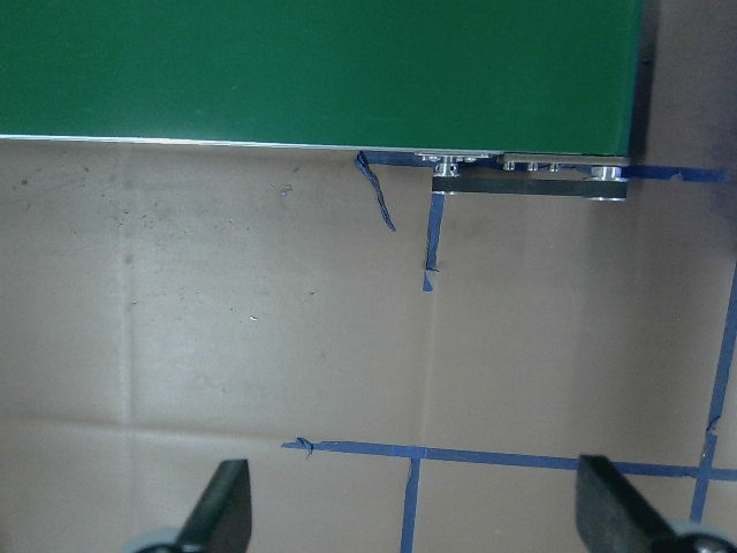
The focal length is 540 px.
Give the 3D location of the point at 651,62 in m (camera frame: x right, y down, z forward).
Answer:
(0.206, -0.157, 0.391)

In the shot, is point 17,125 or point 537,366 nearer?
point 17,125

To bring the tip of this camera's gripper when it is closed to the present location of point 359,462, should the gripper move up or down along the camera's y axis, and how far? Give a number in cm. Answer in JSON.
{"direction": "down", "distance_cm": 10.0}

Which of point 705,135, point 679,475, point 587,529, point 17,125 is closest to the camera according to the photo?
point 587,529

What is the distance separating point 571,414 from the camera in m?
0.439

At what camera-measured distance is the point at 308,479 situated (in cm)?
46.0

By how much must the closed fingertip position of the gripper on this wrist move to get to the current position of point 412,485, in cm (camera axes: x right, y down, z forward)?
(2.4, 12.0, 29.5)

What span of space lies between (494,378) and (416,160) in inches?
7.33

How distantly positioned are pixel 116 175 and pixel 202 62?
139 mm

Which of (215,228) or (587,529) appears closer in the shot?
(587,529)

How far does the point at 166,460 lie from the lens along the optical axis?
0.464 m

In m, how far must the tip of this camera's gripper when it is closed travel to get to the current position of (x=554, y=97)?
0.263

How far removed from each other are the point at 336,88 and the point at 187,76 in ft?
0.315

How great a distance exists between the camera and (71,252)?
437 millimetres

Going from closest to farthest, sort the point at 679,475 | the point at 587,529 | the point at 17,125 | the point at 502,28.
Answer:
1. the point at 587,529
2. the point at 502,28
3. the point at 17,125
4. the point at 679,475

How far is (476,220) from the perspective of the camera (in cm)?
41.7

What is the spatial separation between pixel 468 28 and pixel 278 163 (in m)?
0.171

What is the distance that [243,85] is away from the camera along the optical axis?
341mm

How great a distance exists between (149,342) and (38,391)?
110mm

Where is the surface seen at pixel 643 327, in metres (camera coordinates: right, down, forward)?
(0.216, 0.041, 0.424)

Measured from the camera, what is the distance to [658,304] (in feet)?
1.380

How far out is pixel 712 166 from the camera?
0.401m

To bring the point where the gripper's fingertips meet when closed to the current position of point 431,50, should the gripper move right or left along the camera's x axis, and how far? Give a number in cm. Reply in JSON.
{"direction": "right", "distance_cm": 2.6}

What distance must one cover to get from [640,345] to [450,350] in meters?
0.151

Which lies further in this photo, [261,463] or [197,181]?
[261,463]

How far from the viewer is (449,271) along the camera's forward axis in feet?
1.393

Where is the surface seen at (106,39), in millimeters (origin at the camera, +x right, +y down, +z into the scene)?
(-169, -151, 341)
